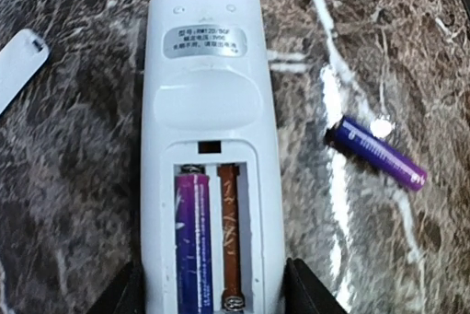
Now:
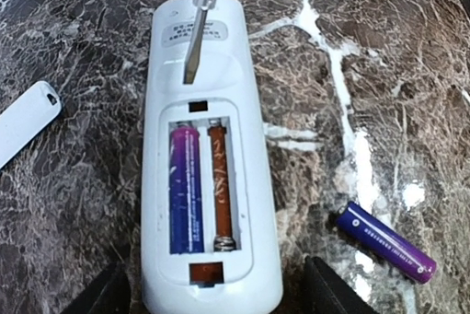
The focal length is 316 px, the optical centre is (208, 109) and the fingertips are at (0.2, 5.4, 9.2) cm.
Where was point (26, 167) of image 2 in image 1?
[18, 118]
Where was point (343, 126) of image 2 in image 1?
[329, 48]
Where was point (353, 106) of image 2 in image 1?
[337, 30]
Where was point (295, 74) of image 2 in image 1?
[279, 1]
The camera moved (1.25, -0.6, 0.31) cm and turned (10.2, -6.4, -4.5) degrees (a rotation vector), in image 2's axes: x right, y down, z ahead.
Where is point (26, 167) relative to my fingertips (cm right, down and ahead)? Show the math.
In image 1: (18, 118)
Lens distortion: large, but it mostly cancels out here
With the camera's turn undone = (18, 118) rotated by (-10.2, 6.4, 4.5) degrees = (58, 160)
Shift in x = 58 - 26 = 32 px
Pixels from centre = 58 - 208 = -150 px
Depth = (focal length * move right - pixels from centre * move ahead) / shift = (316 * 1.25 - (-150) * 0.31) / 32 = (395 - (-46.5)) / 32 = 441.5 / 32 = 13.8 cm
Right of the camera ~ -9.1 cm
Down from the camera ~ 2.9 cm
From the fingertips = (right, down, depth) - fingertips = (-9.1, 2.9, 13.8) - (0.2, 5.4, 9.2) = (-9.3, -2.5, 4.6) cm
Would the fingertips close on that exact spot? no
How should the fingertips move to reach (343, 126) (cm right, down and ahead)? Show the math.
In image 1: (329, 48)
Lens distortion: small
With the camera's turn undone = (329, 48) rotated by (-10.2, 6.4, 4.5) degrees = (372, 115)
Shift in x = 372 - 343 = 29 px
Pixels from centre = 372 - 208 = 164 px
Depth = (focal length * move right - pixels from centre * move ahead) / shift = (316 * 1.25 - 164 * 0.31) / 29 = (395 - 50.84) / 29 = 344.16 / 29 = 11.9 cm
Right of the camera ~ 5.4 cm
Down from the camera ~ 0.7 cm
From the fingertips = (right, down, depth) - fingertips = (5.4, 0.7, 11.9) - (0.2, 5.4, 9.2) = (5.2, -4.7, 2.7) cm
Would the fingertips close on that exact spot? no
